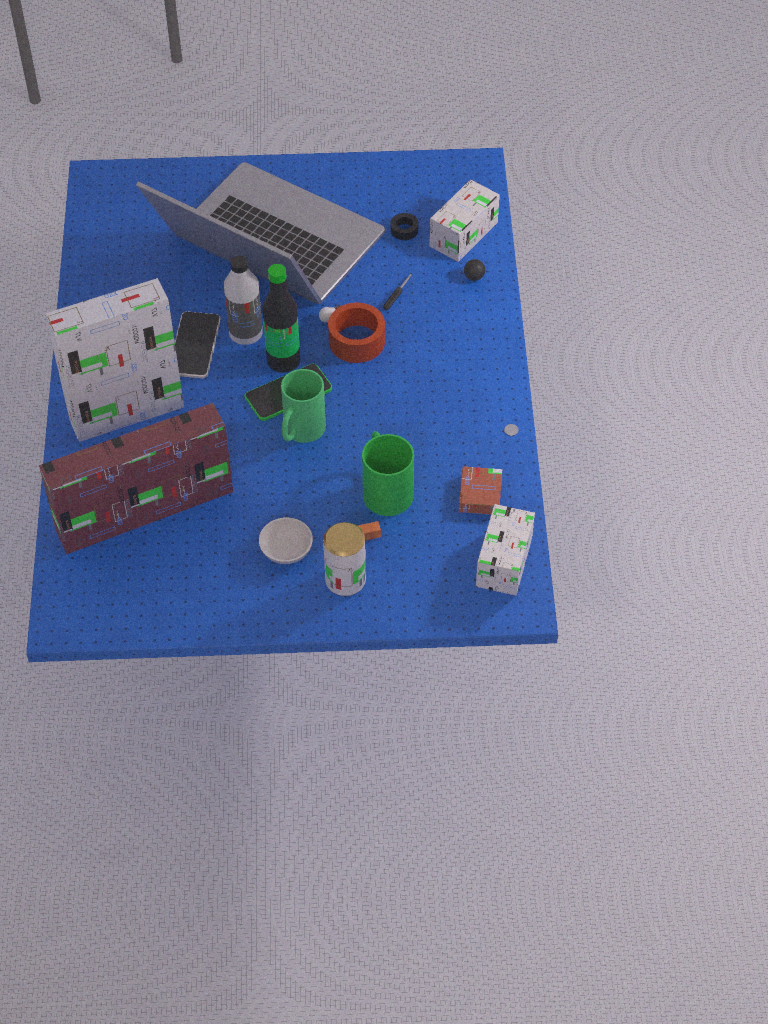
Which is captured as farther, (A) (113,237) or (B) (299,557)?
(A) (113,237)

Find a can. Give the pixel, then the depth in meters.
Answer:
[344,558], 2.843 meters

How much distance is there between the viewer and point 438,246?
3374mm

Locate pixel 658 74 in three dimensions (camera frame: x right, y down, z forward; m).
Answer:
(0.701, -1.117, 4.614)

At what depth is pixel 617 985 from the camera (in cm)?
320.5

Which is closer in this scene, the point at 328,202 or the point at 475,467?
the point at 475,467

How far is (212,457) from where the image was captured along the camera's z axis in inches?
116.55

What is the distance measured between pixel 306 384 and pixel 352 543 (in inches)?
14.87

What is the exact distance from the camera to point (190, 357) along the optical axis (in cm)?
322.4

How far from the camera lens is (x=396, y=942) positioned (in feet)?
10.673

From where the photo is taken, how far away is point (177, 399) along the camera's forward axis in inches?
123.75

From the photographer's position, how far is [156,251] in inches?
133.36

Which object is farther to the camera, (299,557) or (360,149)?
(360,149)

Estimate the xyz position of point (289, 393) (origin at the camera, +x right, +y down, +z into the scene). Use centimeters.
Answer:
(-16.2, -20.3, 310.3)

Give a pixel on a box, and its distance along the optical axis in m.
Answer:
(479,490), 3.026 m

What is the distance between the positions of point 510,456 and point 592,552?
706 mm

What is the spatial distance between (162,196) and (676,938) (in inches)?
63.53

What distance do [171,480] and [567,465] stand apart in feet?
3.890

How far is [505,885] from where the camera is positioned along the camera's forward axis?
331.7 cm
